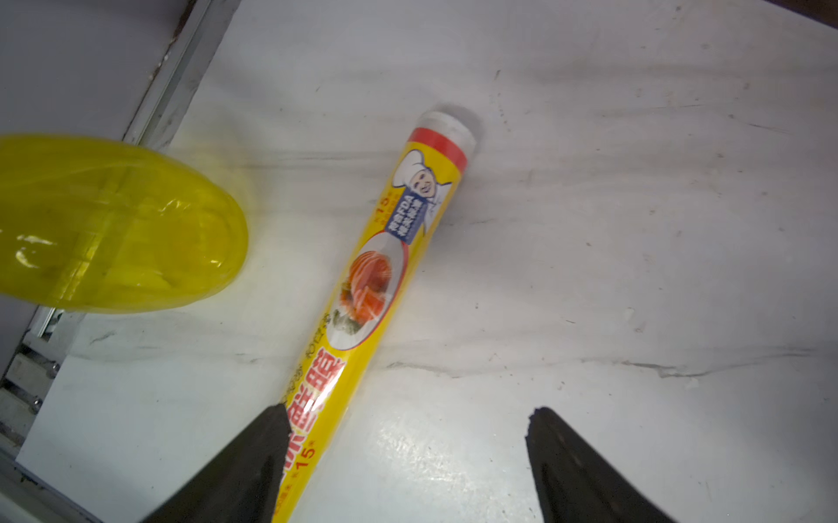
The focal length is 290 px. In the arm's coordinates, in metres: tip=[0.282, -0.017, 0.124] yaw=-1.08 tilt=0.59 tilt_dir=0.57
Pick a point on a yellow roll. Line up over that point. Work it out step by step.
Yellow roll: pixel (362, 290)
Spot straight below the gripper: (421, 357)
Gap right in the picture ≈ -0.032 m
Gap up in the picture ≈ 0.042 m
Picture right, in the arm's axes = (cos(yaw), sin(yaw)) = (cos(-1.08), sin(-1.08)) = (0.471, -0.882)
Picture up, in the arm's axes = (-sin(yaw), cos(yaw)) = (0.882, 0.471)
Move = gap right × picture right + gap up × picture up = -0.032 × (0.471, -0.882) + 0.042 × (0.882, 0.471) = (0.022, 0.048) m
Goal = tip + move = (0.282, -0.017) + (0.022, 0.048) = (0.304, 0.031) m
Length of the move = √(0.022² + 0.048²) = 0.053 m
Lined up already (within 0.02 m)? 0.053 ≥ 0.02, so no
